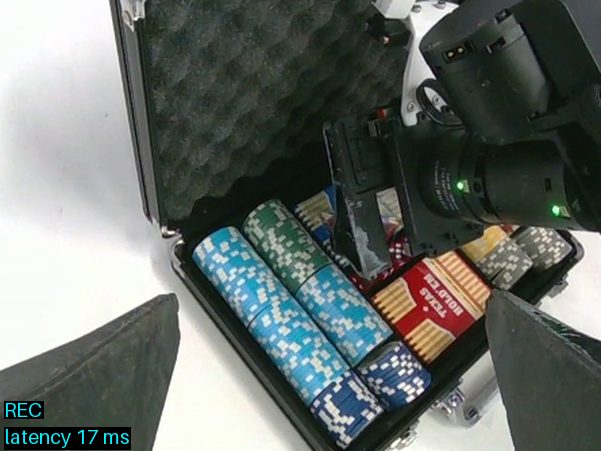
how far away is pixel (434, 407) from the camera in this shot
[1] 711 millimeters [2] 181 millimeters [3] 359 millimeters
3
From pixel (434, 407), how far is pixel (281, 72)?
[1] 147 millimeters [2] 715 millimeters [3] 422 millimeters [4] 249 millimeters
4
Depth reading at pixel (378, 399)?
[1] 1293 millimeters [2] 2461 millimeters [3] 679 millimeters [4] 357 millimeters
4
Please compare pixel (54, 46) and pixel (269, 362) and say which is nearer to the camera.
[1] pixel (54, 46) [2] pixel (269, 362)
2
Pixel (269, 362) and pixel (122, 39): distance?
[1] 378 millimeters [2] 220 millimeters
2
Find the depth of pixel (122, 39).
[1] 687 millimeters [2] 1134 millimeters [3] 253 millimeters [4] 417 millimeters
3
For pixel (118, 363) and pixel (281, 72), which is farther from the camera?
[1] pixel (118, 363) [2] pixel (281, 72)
2
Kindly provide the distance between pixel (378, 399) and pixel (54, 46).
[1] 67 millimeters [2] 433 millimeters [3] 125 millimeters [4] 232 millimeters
2
